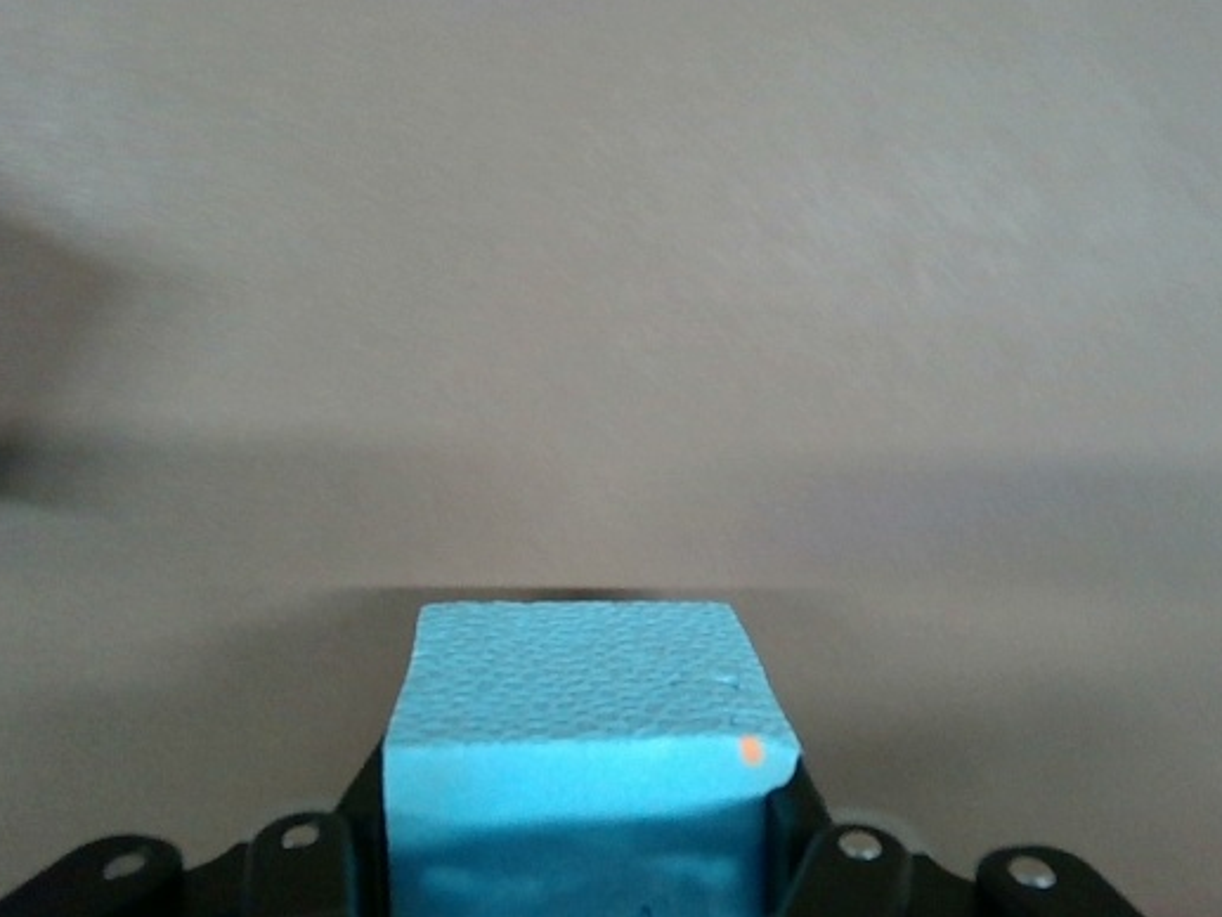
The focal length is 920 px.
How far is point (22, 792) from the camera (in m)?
0.204
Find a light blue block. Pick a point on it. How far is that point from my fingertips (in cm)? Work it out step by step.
Where the fingertips would meet: pixel (592, 784), depth ≈ 16.4 cm
Light blue block: pixel (587, 752), depth ≈ 12.4 cm
Ahead = object depth − fingertip depth = 12.4 − 16.4 = -4.0 cm
Right of the fingertips ≈ 0.2 cm
Down from the fingertips ≈ -1.9 cm
Total distance = √(ahead² + right² + down²) = √((-4.0)² + 0.2² + (-1.9)²) = 4.4 cm
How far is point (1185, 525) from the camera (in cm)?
23.4
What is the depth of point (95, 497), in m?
0.200
